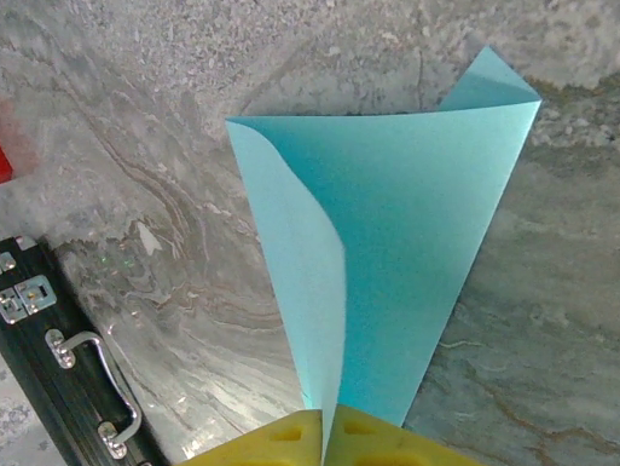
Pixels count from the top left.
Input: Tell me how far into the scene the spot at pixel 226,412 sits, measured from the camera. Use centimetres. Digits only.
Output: 25.8
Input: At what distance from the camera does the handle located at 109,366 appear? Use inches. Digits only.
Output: 16.6
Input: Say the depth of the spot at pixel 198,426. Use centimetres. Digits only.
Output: 31.2
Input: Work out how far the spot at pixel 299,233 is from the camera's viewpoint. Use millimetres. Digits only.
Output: 130
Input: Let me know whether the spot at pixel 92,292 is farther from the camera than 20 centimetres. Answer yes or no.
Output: Yes.
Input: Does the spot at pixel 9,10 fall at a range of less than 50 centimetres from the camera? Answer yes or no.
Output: Yes.
